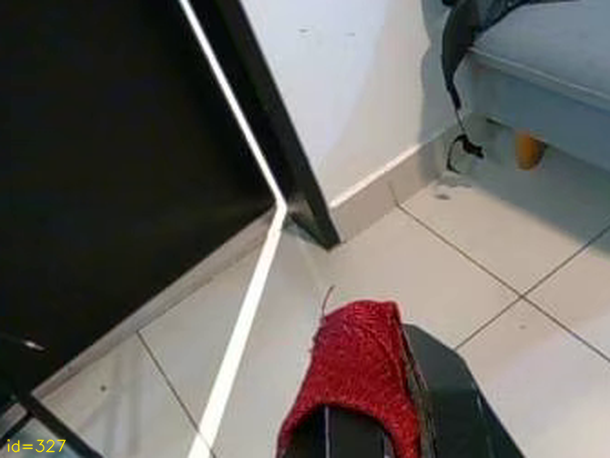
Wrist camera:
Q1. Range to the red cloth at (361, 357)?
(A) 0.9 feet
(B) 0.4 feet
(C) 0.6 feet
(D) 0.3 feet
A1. D

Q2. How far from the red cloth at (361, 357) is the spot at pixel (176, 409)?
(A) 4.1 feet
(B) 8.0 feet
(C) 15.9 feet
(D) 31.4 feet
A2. A

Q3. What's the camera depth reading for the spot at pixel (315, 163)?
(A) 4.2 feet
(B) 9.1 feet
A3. A

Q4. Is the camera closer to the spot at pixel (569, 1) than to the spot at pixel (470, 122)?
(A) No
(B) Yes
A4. B

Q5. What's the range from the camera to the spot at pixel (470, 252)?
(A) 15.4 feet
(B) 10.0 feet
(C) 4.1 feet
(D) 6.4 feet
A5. C

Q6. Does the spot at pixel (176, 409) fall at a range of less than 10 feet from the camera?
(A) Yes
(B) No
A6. A

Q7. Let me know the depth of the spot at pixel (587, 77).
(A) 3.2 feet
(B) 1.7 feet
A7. A

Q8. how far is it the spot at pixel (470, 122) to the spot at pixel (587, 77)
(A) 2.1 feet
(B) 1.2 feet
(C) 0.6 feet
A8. B

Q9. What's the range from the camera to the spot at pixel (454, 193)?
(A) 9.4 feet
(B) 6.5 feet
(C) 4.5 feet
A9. C

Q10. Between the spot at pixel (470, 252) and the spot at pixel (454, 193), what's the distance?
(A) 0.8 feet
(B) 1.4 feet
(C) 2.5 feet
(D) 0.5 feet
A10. D

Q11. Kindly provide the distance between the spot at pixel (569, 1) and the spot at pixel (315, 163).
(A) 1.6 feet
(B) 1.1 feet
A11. A

